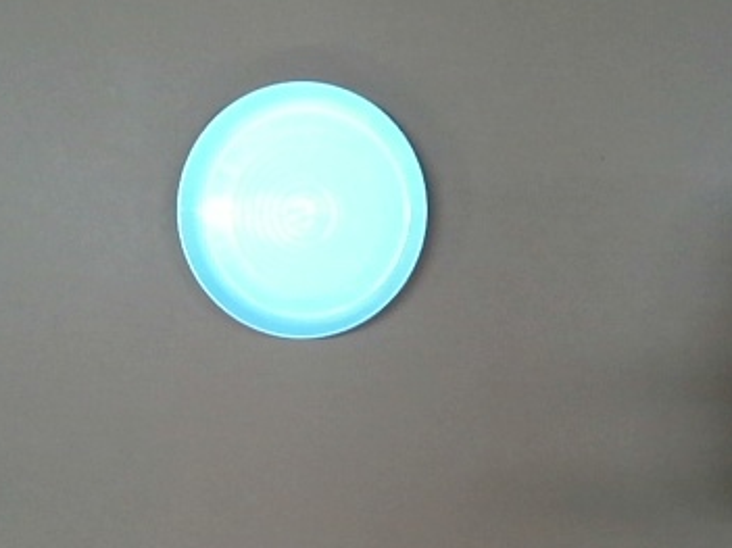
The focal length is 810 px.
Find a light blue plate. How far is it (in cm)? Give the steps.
Location: (303, 184)
Opposite edges: (302, 82), (302, 338)
Apparent span = 338 - 82 = 256 px
Real span ≈ 18.6 cm
Distance from the camera = focal length · real span / apparent span = 810 · 18.6 / 256 = 58.9 cm
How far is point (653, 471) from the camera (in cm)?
61.5
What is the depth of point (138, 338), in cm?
63.3
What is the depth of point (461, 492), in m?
0.630
